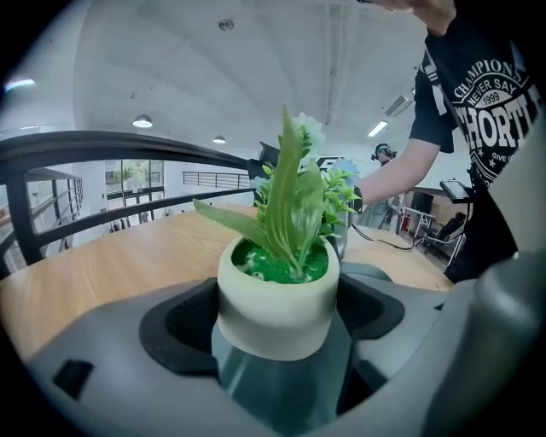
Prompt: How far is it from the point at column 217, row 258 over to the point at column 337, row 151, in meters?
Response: 5.798

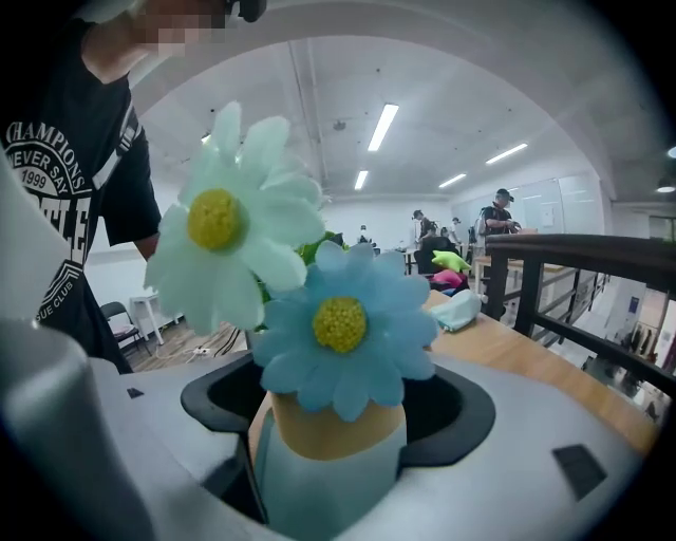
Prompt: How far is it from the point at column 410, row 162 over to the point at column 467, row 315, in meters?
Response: 5.492

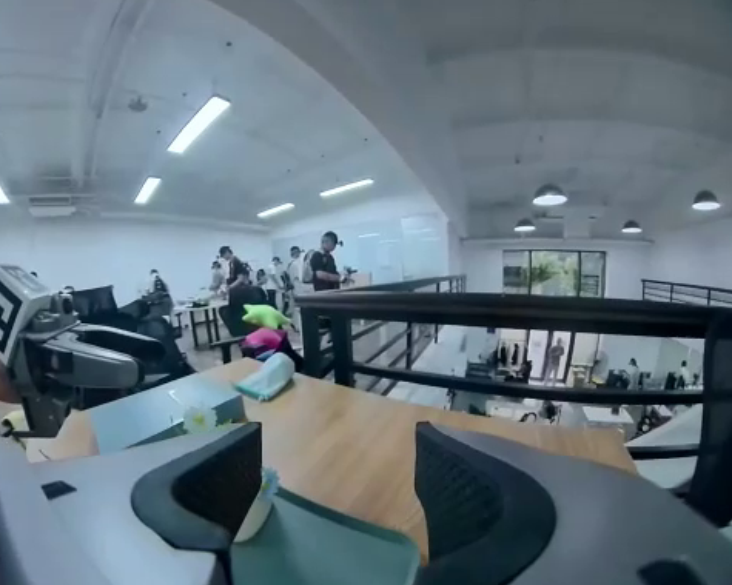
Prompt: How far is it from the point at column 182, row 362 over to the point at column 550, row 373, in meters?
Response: 8.137

